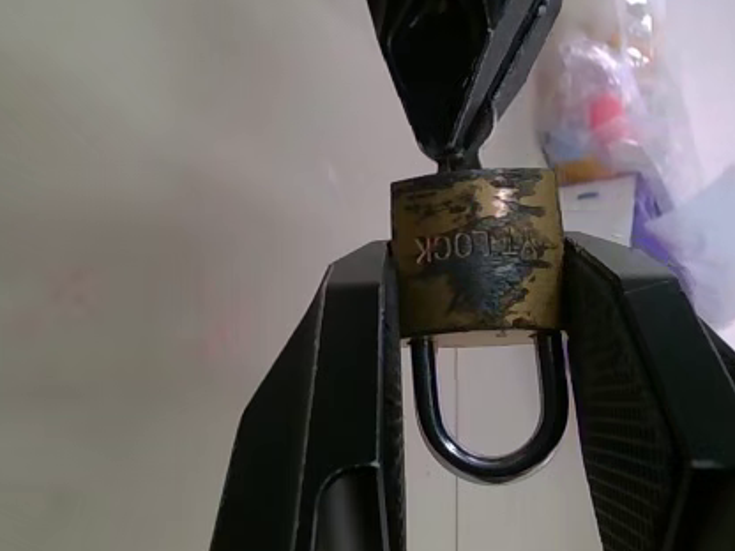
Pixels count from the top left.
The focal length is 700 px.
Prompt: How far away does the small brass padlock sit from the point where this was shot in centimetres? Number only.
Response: 9.1

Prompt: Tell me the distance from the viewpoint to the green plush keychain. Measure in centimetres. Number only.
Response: No green plush keychain in view

